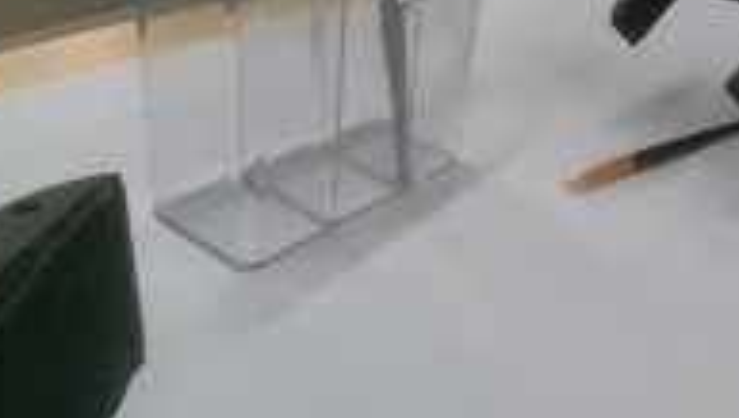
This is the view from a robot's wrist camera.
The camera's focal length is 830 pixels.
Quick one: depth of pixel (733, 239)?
Close to 13.1 inches.
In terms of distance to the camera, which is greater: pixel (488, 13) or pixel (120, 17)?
Looks like pixel (120, 17).
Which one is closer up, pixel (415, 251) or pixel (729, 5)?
Should be pixel (415, 251).
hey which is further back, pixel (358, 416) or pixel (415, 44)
Probably pixel (415, 44).
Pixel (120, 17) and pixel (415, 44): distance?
Somewhere around 63.4 inches.
